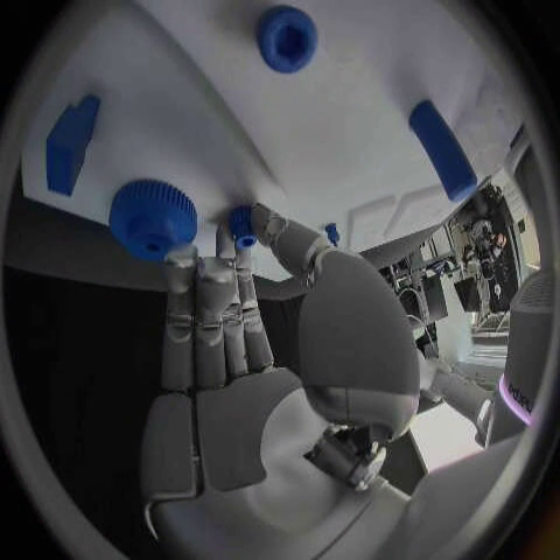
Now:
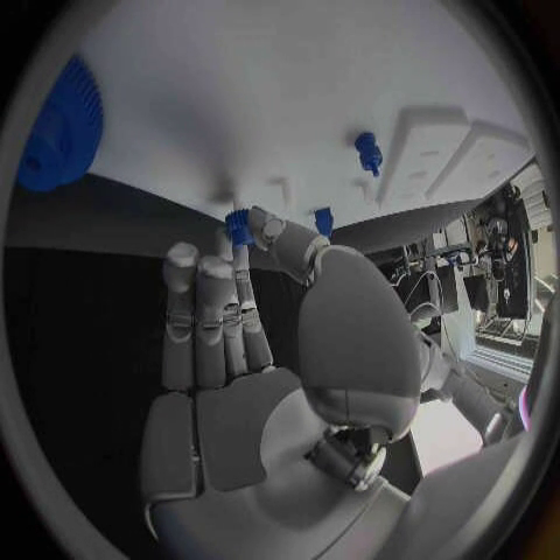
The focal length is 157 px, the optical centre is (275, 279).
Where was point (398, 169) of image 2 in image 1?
[355, 233]
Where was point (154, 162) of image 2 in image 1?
[212, 245]
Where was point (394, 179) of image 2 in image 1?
[354, 237]
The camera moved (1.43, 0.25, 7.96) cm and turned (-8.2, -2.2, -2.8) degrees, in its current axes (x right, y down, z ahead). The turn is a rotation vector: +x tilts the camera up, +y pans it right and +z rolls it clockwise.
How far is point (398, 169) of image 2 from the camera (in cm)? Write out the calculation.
Match in image 1: (355, 233)
Lens distortion: too large to triangulate
Depth: about 8.8 cm
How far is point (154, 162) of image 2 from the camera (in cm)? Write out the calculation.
Match in image 1: (212, 245)
Lens distortion: too large to triangulate
Depth: about 6.4 cm
